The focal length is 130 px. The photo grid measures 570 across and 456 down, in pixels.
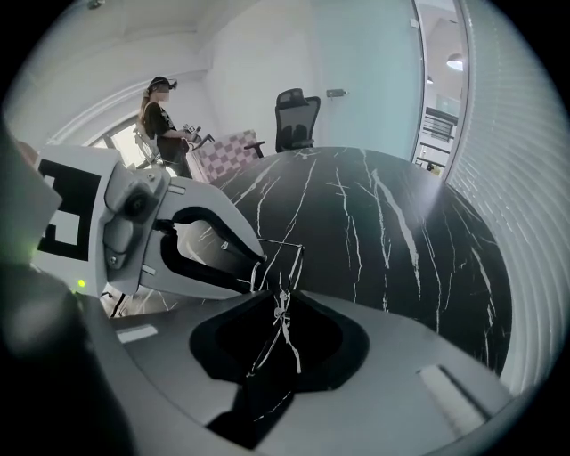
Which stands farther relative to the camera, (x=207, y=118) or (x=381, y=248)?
(x=207, y=118)

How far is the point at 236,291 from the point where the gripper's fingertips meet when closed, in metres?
0.041

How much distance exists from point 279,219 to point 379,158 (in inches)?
15.81

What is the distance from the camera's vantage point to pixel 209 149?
41.73 inches

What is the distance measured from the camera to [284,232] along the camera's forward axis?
0.704 feet

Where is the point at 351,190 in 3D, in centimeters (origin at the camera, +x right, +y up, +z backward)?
(14.2, 7.4, -26.1)

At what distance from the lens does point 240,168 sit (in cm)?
49.2

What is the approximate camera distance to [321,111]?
123.3 centimetres

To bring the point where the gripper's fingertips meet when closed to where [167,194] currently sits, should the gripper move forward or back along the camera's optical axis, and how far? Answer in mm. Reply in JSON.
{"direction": "back", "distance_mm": 21}

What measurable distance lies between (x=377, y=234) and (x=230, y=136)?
4.924 feet

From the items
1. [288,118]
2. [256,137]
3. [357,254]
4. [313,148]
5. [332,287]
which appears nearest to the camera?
[332,287]

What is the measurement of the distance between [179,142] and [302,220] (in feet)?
5.234

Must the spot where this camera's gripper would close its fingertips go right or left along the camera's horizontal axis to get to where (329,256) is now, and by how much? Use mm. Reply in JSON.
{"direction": "right", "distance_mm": 67}

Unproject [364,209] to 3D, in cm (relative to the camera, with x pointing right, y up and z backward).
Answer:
(14.2, 2.7, -21.5)

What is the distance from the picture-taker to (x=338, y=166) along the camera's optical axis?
348 millimetres

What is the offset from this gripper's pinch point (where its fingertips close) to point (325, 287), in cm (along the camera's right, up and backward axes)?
(5.5, -1.9, -3.6)

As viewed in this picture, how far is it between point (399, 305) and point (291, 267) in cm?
13.6

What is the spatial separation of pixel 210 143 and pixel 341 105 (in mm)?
1398

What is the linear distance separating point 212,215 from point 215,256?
0.123 m

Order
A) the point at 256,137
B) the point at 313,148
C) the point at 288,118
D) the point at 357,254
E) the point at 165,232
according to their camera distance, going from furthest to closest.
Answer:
1. the point at 256,137
2. the point at 288,118
3. the point at 313,148
4. the point at 357,254
5. the point at 165,232

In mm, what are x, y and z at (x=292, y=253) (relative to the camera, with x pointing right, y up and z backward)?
(12, -40, -184)

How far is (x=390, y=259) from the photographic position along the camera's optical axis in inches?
5.71

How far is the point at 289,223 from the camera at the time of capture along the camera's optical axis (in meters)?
0.227

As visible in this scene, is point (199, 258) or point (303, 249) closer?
point (303, 249)

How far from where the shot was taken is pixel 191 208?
0.318 feet

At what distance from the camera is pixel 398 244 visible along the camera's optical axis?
0.511ft

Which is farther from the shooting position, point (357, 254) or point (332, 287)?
point (357, 254)
